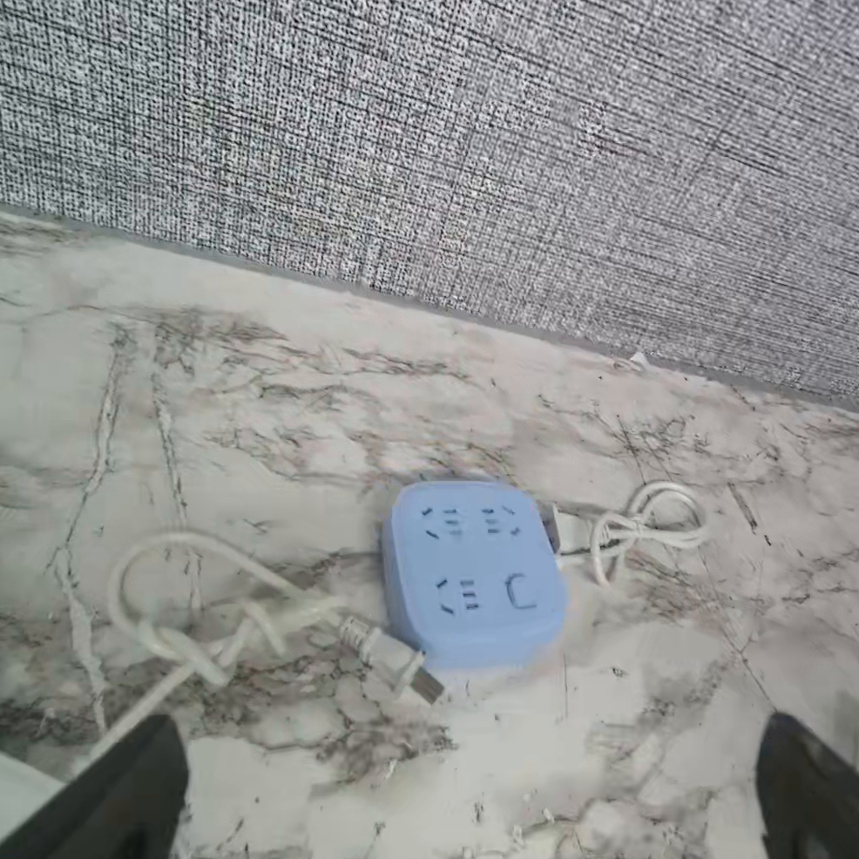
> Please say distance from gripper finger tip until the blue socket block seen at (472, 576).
8.7 inches
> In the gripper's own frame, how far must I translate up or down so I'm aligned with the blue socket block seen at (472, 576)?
down 5.1 inches
